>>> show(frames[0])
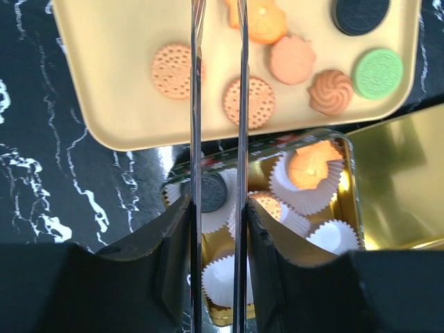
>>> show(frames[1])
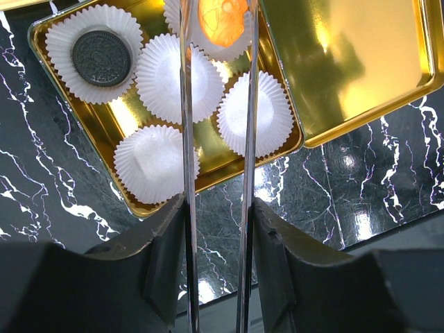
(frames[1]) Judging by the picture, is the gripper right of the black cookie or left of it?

right

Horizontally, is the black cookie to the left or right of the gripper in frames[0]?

right

